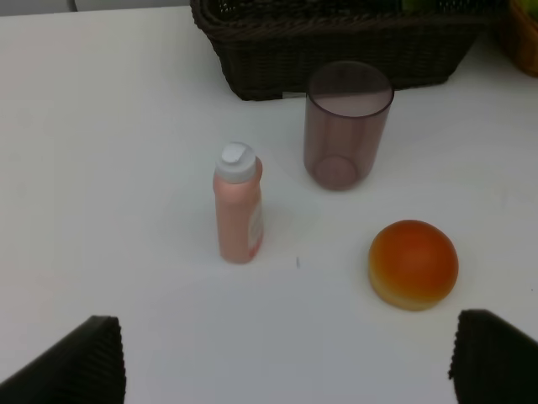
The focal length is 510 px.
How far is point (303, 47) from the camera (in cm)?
47.4
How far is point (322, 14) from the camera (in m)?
0.581
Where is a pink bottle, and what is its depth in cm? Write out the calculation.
Pixel: (239, 206)
Edge pixels: (215, 203), (260, 202)
Span in the image = √((260 - 215)² + (203 - 202)²) = 45 px
Real span ≈ 3.3 cm
Depth = focal length × real span / span in the image = 510 × 3.3 / 45 = 37.4 cm
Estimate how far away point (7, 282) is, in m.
0.401
